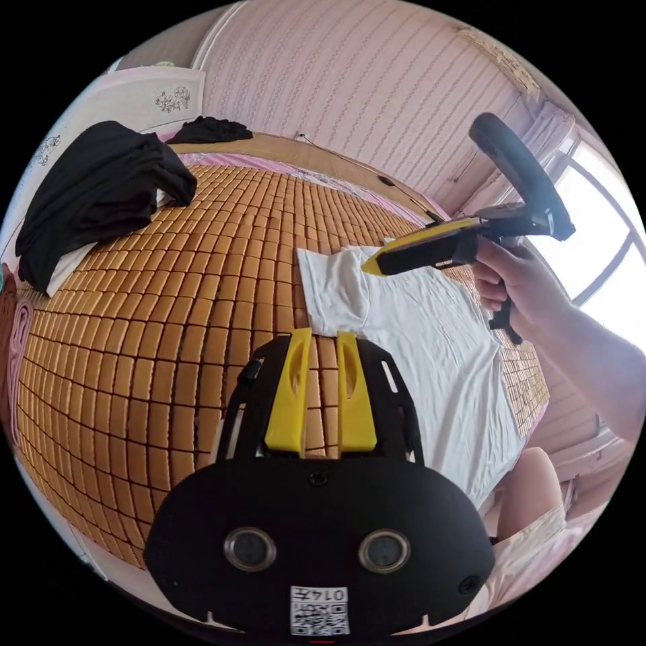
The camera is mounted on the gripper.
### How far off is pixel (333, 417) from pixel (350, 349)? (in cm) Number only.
12.4

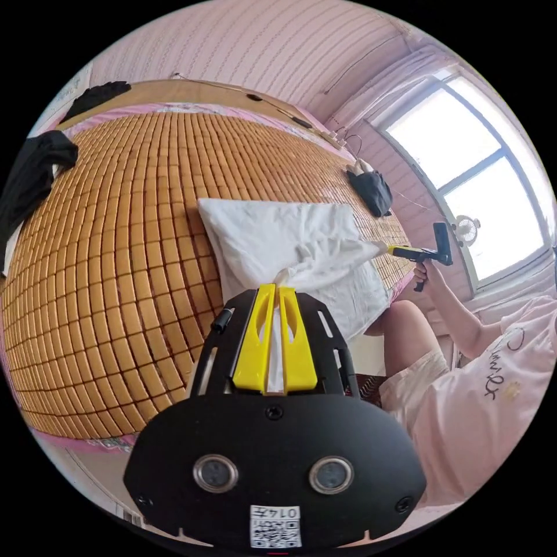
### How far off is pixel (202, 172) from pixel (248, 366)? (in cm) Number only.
39.6

